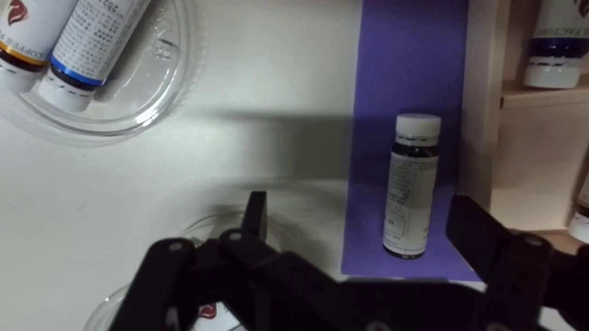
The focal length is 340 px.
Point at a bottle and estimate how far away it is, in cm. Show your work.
Pixel: (411, 202)
Opposite edges: (403, 257), (419, 114)
Size in the image = √((419 - 403)² + (257 - 114)²) = 144 px
True size ≈ 7.8 cm
Depth = focal length × true size / size in the image = 340 × 7.8 / 144 = 18.4 cm
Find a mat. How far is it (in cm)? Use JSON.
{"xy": [409, 55], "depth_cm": 17.7}
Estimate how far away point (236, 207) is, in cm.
20.6
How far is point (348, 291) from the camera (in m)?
0.081
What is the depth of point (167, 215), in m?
0.208
